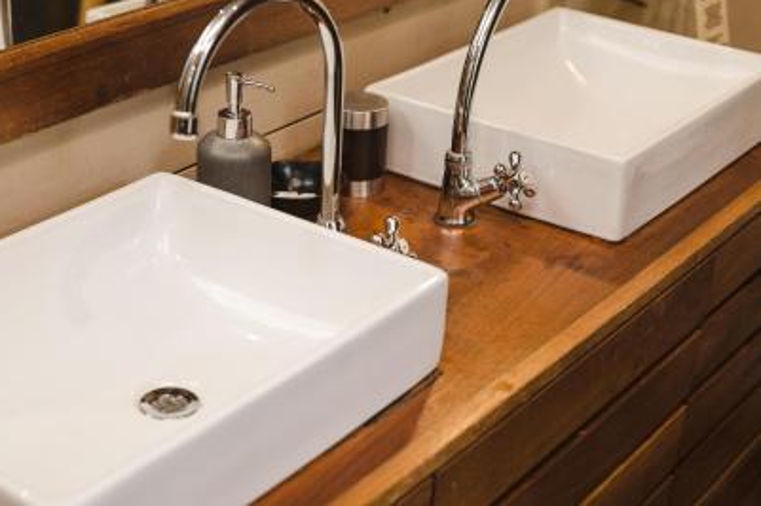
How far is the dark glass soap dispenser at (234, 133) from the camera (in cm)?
156.5
